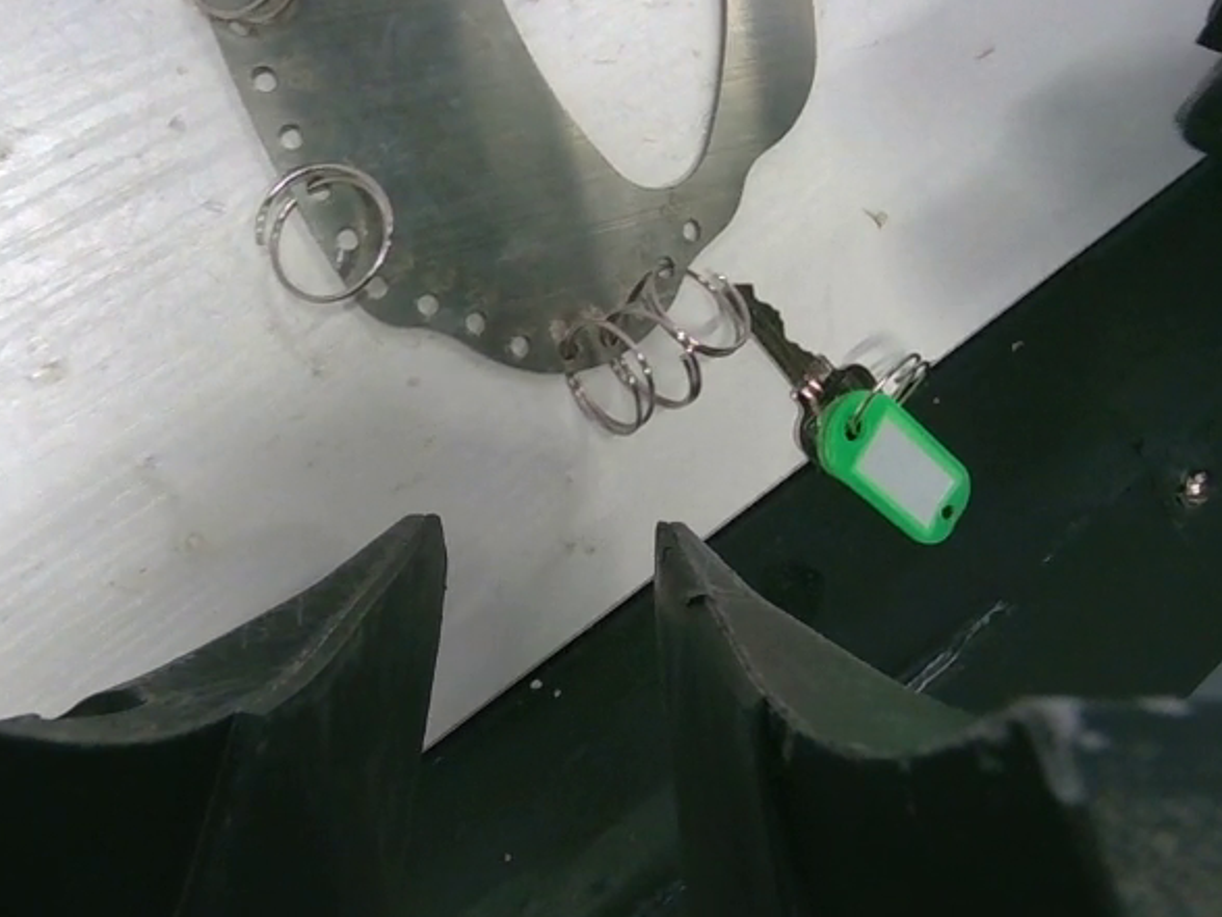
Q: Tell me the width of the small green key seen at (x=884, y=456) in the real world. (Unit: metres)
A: 0.022 m.
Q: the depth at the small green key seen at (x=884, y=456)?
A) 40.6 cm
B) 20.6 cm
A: B) 20.6 cm
